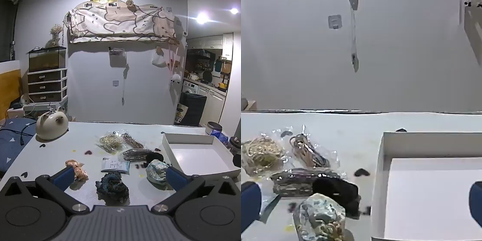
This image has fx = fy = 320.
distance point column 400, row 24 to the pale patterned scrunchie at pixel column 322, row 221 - 3 feet
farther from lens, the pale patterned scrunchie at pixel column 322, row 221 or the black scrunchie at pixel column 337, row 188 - the black scrunchie
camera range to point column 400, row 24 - 4 feet
